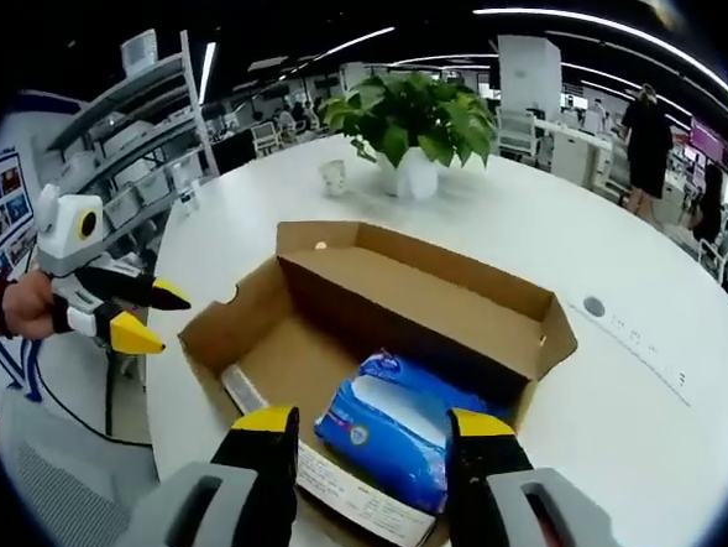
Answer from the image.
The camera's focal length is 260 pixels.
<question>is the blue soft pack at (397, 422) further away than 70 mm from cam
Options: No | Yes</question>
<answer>Yes</answer>
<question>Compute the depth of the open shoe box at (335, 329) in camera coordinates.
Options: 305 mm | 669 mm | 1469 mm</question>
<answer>305 mm</answer>
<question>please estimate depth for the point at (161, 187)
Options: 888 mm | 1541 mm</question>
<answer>1541 mm</answer>
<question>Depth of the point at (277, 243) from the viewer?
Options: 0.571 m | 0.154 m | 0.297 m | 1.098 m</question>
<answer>0.297 m</answer>
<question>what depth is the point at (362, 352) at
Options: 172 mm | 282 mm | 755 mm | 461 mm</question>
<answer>282 mm</answer>
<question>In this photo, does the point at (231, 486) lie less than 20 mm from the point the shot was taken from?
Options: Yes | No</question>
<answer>No</answer>
